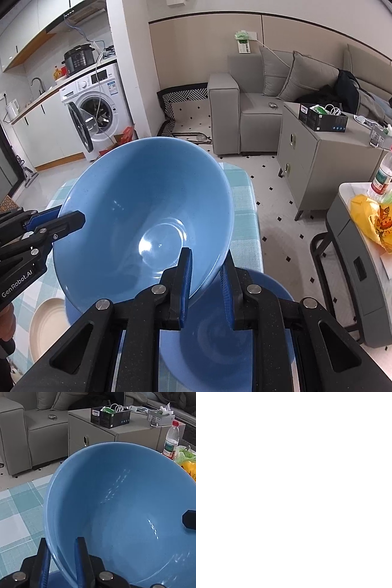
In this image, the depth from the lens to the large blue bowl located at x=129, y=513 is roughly 20.9 cm.
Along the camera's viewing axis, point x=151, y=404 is 160.1 cm out.
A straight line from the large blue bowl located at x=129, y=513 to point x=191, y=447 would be 156.6 cm long.
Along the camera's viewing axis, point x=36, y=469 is 128.6 cm out.
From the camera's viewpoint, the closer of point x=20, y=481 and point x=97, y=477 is point x=97, y=477.
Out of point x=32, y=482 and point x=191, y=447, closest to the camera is point x=32, y=482.
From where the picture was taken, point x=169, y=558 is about 17.1 cm away.
